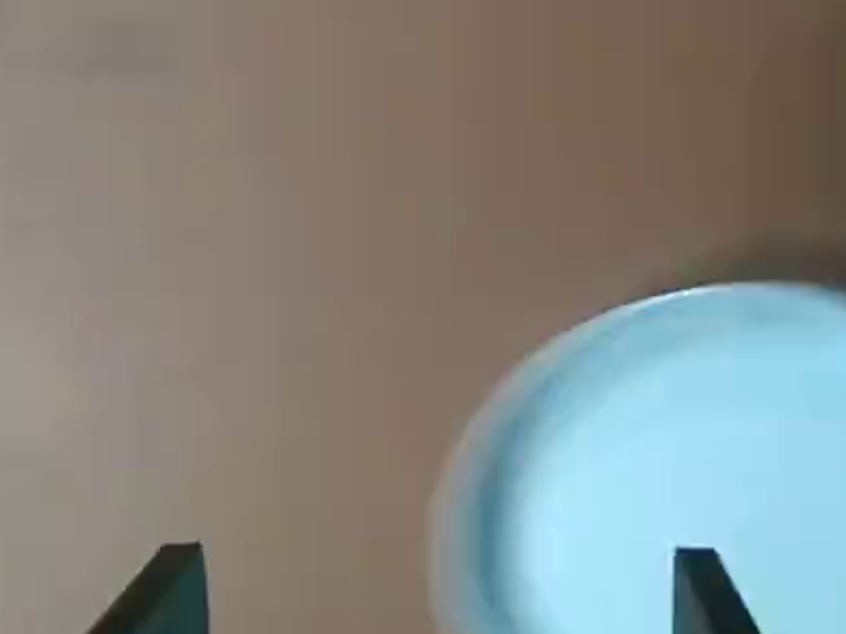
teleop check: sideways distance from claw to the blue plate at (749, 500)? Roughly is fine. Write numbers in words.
Ten centimetres to the right.
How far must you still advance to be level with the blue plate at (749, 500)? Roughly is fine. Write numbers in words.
Thirteen centimetres.
